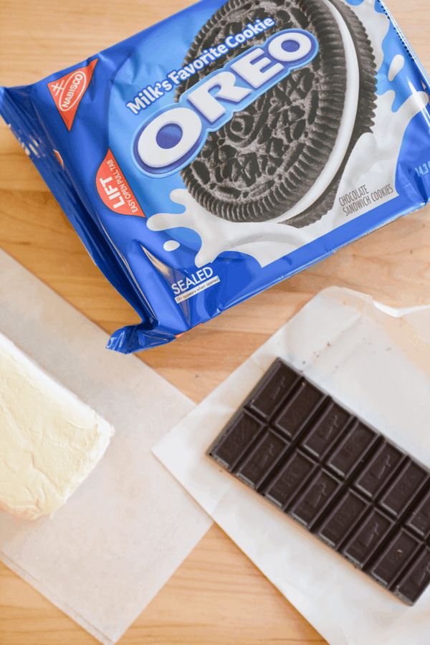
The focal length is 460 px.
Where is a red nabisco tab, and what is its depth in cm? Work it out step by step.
Position in the image: (71, 91)
Opposite edges: (62, 119), (96, 58)
Size in pixels = √((96 - 62)² + (119 - 58)²) = 70 px
Actual size ≈ 3.8 cm
Depth = focal length · actual size / size in pixels = 460 · 3.8 / 70 = 25.0 cm
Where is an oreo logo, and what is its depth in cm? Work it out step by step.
Position in the image: (217, 101)
Opposite edges: (137, 163), (310, 34)
Size in pixels = √((310 - 137)² + (163 - 34)²) = 216 px
Actual size ≈ 11.7 cm
Depth = focal length · actual size / size in pixels = 460 · 11.7 / 216 = 24.9 cm
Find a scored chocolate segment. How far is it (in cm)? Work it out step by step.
Position in the image: (262, 459)
Opposite edges: (245, 482), (279, 436)
Size in pixels = √((279 - 245)² + (482 - 436)²) = 57 px
Actual size ≈ 3.6 cm
Depth = focal length · actual size / size in pixels = 460 · 3.6 / 57 = 29.1 cm
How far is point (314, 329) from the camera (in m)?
0.295
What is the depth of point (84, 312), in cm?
29.1
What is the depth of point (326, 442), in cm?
28.7
